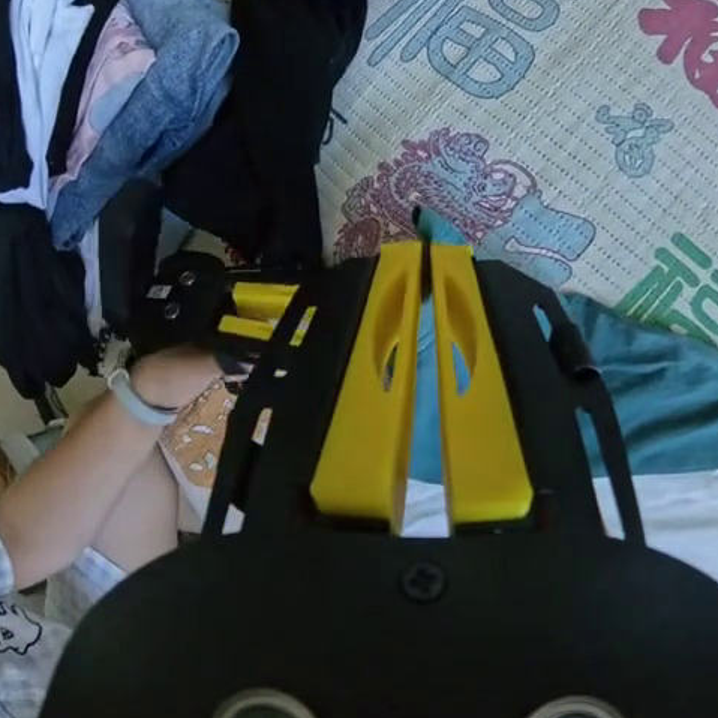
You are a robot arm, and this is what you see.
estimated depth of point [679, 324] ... 0.250 m
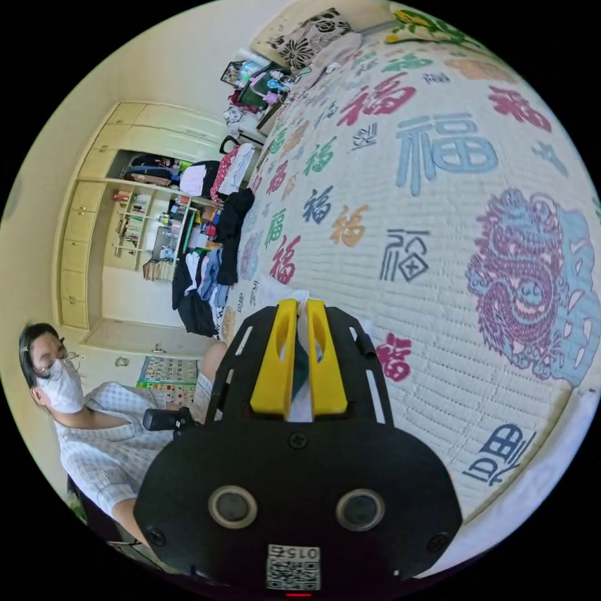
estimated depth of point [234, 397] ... 0.060 m
